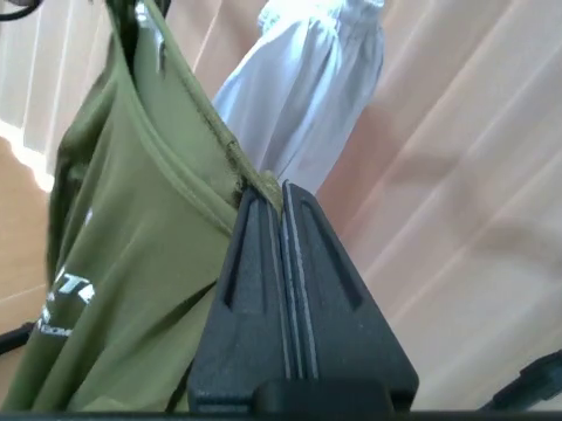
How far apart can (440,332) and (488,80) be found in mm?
433

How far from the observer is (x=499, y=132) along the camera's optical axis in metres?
0.58

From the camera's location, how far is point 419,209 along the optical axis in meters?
0.66

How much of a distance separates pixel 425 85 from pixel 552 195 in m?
0.24

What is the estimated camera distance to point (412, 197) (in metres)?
0.66

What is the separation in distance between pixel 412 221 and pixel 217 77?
483mm

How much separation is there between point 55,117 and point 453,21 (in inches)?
37.85

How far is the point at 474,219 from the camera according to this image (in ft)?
2.07

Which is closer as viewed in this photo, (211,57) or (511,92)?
(511,92)

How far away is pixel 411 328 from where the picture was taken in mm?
739

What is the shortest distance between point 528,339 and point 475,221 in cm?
21.6

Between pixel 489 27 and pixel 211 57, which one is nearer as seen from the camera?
pixel 489 27

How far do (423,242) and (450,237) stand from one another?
4.3 cm

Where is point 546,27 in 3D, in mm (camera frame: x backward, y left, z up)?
(-522, -341, 237)

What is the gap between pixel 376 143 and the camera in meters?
0.66

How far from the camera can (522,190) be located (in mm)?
592

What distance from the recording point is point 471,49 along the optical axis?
1.846 ft

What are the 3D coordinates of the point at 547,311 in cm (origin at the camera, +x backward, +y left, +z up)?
(-63.0, -41.4, -15.8)

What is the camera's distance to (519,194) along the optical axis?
0.59 m

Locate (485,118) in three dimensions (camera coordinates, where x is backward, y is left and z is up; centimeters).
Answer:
(-58.3, -29.6, 13.4)
